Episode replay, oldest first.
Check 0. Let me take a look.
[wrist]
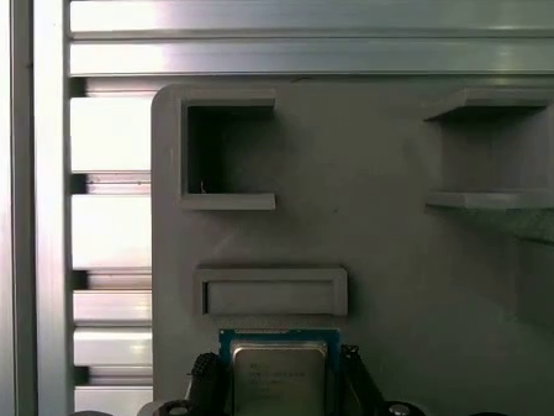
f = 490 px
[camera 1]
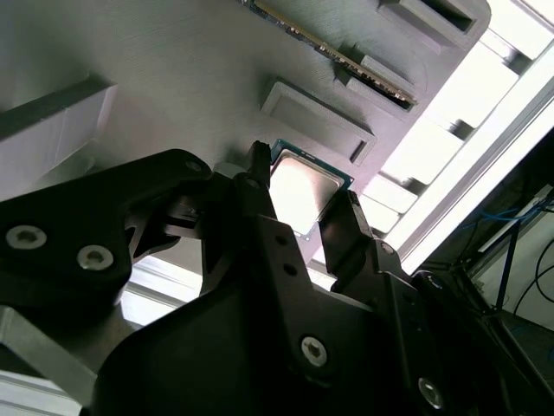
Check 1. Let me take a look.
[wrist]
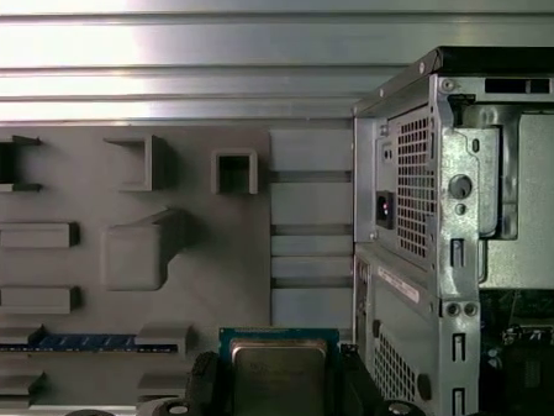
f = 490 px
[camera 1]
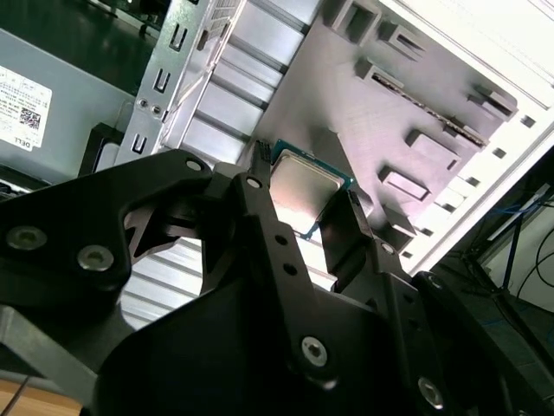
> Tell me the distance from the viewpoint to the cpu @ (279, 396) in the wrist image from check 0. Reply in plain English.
It's 14.6 centimeters away.
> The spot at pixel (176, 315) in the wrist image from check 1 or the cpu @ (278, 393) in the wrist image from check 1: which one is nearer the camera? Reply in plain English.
It looks like the cpu @ (278, 393) in the wrist image from check 1 is nearer.
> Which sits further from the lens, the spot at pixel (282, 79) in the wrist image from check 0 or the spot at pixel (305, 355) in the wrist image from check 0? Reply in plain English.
Farther: the spot at pixel (282, 79) in the wrist image from check 0
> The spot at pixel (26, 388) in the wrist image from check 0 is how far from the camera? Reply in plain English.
Estimated at 20.4 centimeters.
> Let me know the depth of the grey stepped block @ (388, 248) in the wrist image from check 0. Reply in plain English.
19.9 centimeters, roughly.
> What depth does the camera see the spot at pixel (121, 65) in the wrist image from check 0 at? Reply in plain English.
19.6 centimeters or so.
